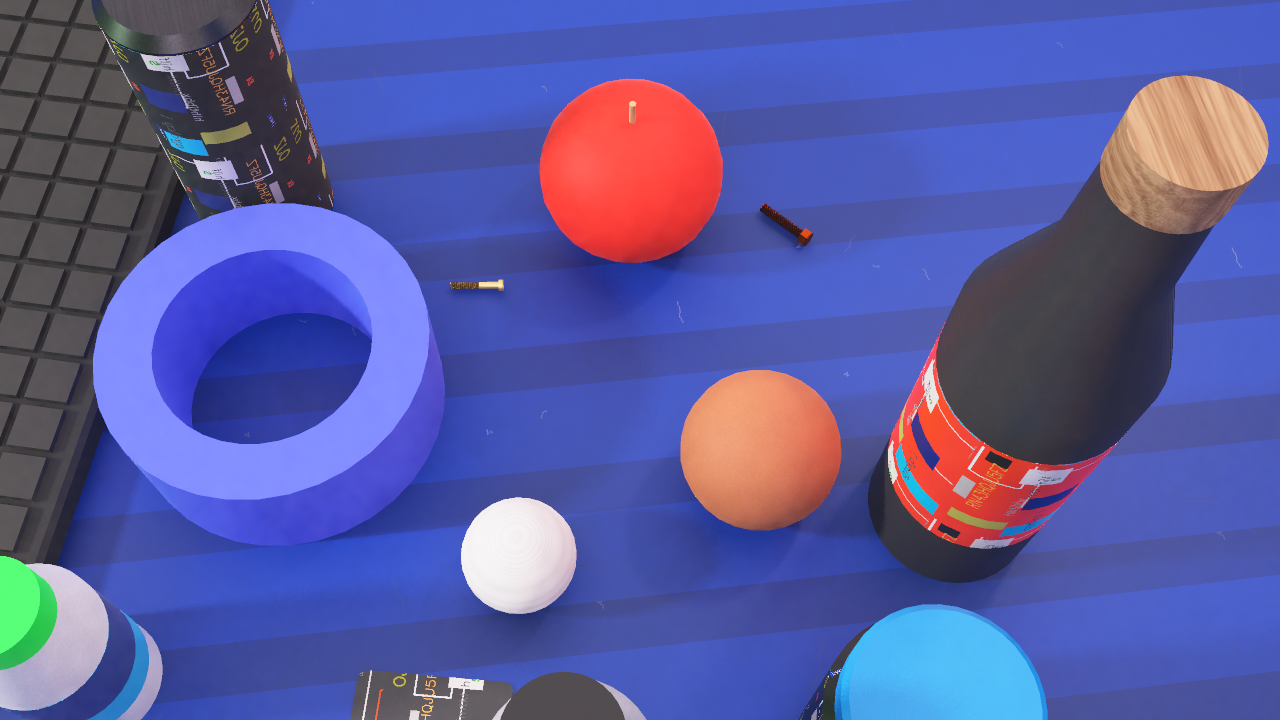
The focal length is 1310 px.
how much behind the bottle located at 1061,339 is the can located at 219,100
~10.4 cm

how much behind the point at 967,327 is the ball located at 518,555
~7.8 cm

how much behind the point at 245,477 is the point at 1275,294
~9.4 cm

